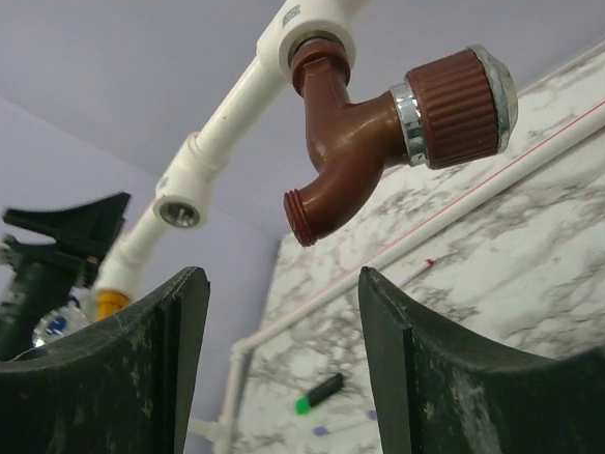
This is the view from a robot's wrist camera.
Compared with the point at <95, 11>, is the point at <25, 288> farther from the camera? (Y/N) N
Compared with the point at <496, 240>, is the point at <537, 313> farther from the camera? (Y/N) N
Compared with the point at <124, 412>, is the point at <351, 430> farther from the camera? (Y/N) Y
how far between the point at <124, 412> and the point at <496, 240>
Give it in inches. 20.5 in
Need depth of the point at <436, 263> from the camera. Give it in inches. 22.9 in
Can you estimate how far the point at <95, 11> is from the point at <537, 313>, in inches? 29.3 in
